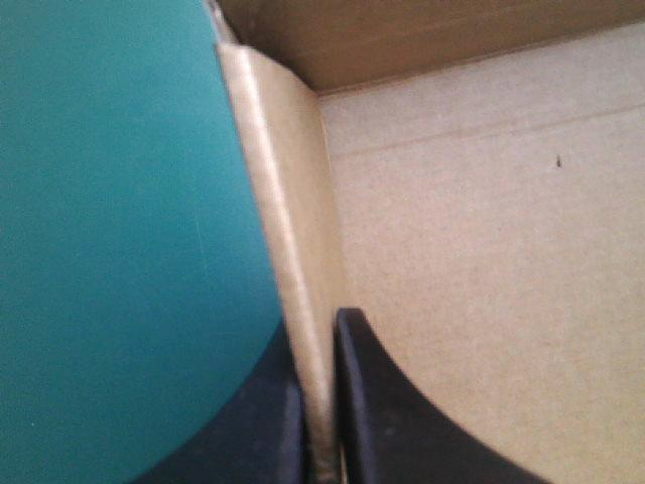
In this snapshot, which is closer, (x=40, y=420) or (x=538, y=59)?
(x=538, y=59)

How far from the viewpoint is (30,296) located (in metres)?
0.33

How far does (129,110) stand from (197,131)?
0.166ft

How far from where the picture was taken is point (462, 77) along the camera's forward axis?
0.19m

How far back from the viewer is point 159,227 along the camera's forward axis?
33.6 centimetres

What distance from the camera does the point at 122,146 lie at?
346 millimetres

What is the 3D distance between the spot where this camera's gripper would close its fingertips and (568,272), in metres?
0.13

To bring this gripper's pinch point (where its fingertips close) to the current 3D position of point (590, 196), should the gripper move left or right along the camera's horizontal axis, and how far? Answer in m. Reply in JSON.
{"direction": "right", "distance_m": 0.104}

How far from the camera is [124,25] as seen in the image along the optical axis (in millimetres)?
361

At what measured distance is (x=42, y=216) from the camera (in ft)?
1.11

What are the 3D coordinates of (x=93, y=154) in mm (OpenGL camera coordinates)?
(-155, 43, -345)

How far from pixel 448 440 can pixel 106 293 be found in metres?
0.31

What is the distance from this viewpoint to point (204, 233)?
0.33 meters

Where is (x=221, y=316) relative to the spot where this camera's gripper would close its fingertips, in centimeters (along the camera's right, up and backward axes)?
(-6.5, -3.3, -20.4)

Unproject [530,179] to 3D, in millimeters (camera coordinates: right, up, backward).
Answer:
(83, 14, -195)

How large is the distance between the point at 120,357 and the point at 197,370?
0.165 feet

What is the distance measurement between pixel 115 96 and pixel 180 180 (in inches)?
3.08

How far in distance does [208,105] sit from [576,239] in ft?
0.82

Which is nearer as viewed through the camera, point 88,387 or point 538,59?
point 538,59

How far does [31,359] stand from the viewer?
324 mm

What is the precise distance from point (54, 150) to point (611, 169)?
33.3 cm

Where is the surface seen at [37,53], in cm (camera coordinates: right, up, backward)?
(-19.9, 11.6, -35.8)

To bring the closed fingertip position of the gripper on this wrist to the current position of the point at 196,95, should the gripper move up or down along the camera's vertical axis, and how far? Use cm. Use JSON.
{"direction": "up", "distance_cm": 11.7}

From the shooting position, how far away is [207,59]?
0.35 metres
